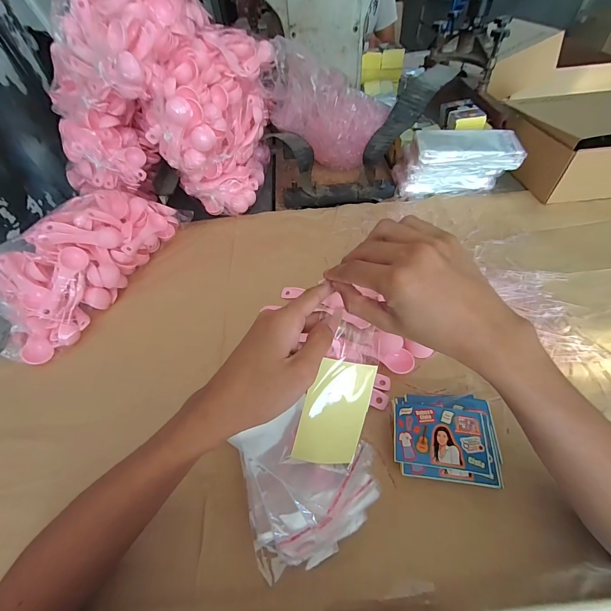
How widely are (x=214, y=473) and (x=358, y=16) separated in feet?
2.862

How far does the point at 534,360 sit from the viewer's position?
0.215 meters

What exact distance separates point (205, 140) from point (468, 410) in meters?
0.543

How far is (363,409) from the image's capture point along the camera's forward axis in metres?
0.270

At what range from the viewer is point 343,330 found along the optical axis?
26.2 cm

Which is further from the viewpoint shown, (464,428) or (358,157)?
(358,157)

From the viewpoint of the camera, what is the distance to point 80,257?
1.516ft

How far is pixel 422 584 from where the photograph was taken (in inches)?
10.82

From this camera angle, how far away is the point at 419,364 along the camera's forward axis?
1.314 ft

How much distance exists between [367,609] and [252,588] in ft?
0.337

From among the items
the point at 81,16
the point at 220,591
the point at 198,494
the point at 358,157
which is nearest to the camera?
the point at 220,591

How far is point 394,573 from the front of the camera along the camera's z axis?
0.923 feet

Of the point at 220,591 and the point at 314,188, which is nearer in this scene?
the point at 220,591

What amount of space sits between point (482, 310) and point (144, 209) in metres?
0.579

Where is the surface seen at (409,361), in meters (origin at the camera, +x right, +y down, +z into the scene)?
(0.133, 0.071, 0.388)

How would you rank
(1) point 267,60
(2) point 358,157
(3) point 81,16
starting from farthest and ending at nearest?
(2) point 358,157
(1) point 267,60
(3) point 81,16

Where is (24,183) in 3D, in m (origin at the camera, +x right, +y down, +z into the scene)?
(-0.951, -0.413, 1.027)

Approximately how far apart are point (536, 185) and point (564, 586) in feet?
2.102

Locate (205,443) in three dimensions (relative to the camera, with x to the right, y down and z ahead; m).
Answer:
(-0.069, 0.096, 0.210)

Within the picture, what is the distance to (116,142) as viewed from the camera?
547mm

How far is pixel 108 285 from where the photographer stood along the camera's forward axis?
1.621ft

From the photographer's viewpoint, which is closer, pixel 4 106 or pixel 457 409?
pixel 457 409

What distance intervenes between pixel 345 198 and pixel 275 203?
15.2cm
